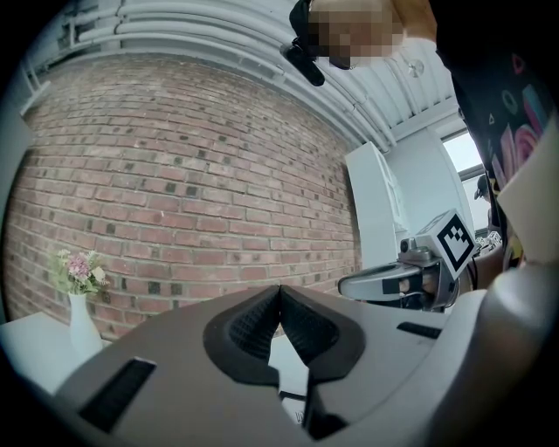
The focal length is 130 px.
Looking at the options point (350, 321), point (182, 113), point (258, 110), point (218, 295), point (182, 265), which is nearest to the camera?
point (350, 321)

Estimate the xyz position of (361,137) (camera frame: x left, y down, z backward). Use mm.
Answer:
(-1194, -1237, -1577)

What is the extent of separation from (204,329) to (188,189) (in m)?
0.546

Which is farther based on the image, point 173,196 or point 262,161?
point 262,161

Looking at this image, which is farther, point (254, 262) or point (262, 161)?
point (262, 161)

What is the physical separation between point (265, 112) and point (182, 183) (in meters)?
0.760

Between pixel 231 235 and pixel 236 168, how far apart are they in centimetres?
31.2

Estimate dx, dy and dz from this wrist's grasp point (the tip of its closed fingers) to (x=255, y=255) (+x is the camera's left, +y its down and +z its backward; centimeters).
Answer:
(11.1, 9.1, -42.9)

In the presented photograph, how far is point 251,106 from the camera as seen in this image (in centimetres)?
72.0

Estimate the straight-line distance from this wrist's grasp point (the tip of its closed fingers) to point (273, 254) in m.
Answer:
0.487

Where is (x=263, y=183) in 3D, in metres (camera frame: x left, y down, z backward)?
(0.083, -0.186, -0.636)

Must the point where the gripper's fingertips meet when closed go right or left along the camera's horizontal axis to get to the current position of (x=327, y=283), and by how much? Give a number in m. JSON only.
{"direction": "right", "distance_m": 0.275}

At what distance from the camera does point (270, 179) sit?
665mm

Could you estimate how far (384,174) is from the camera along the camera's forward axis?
0.823 m

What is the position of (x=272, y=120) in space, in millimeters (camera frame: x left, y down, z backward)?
(56, -706, -787)

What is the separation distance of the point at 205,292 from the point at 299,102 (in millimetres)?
1698

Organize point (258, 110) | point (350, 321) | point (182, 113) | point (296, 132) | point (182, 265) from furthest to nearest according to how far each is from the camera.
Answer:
point (296, 132), point (258, 110), point (182, 113), point (182, 265), point (350, 321)

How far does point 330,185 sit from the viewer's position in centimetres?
95.5

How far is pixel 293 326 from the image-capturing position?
0.254ft

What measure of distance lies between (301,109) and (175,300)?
1.656 m

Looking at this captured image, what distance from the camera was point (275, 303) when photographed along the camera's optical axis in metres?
0.094

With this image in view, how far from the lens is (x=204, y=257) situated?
0.434 m

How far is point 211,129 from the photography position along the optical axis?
541 mm

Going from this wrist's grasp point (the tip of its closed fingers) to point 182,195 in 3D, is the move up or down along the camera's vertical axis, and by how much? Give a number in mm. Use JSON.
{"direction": "up", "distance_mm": 149}

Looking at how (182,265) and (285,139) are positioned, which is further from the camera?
(285,139)

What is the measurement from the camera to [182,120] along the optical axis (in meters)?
0.463

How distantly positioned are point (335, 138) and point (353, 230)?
104.1 cm
